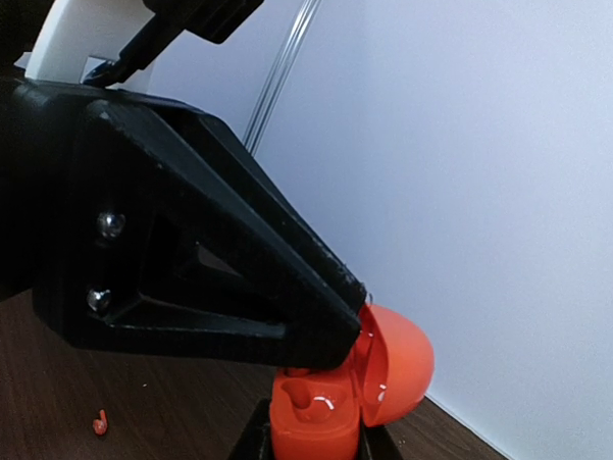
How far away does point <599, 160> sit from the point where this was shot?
Roughly 41.7 centimetres.
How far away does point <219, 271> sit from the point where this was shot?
Roughly 11.5 centimetres.
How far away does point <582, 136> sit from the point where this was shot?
Roughly 43.2 centimetres.
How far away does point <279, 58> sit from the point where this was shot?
Roughly 77.5 centimetres.
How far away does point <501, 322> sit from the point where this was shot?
Roughly 52.4 centimetres.
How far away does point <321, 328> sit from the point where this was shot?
Roughly 7.8 centimetres.
